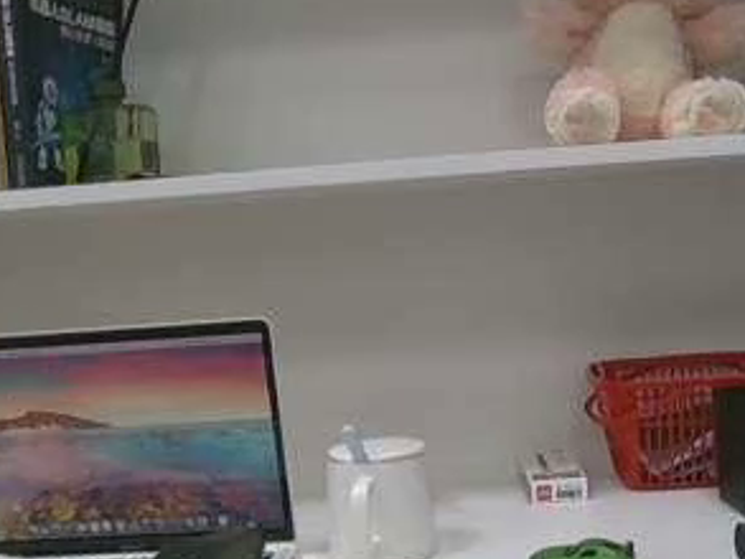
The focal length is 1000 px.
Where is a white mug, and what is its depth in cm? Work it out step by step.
Location: (382, 522)
Endpoints: (332, 506), (431, 501)
Apparent size = sqrt((431 - 332)**2 + (506 - 501)**2) = 99 px
Real size ~ 8.3 cm
Depth = focal length * real size / apparent size = 1000 * 8.3 / 99 = 83.8 cm
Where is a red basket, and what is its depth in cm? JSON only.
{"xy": [649, 402], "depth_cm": 99.0}
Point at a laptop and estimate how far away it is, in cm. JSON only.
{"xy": [118, 445], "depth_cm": 86.9}
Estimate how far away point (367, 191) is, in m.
1.12
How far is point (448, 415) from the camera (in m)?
1.18
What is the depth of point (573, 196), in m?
1.15
